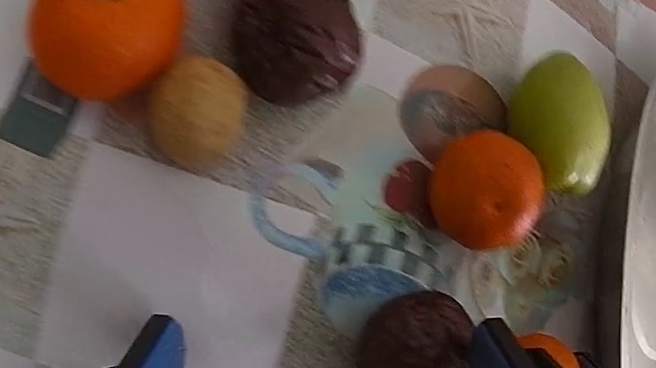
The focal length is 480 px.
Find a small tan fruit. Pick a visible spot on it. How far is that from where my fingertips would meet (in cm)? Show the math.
Where the fingertips would meet: at (323, 317), depth ≈ 13.1 cm
Small tan fruit: at (199, 110), depth ≈ 10.8 cm
Ahead = object depth − fingertip depth = 10.8 − 13.1 = -2.3 cm
Right of the fingertips ≈ -2.9 cm
Down from the fingertips ≈ -5.4 cm
Total distance = √(ahead² + right² + down²) = √((-2.3)² + (-2.9)² + (-5.4)²) = 6.5 cm
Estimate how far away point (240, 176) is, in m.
0.132
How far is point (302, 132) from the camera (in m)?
0.140
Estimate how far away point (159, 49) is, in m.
0.102
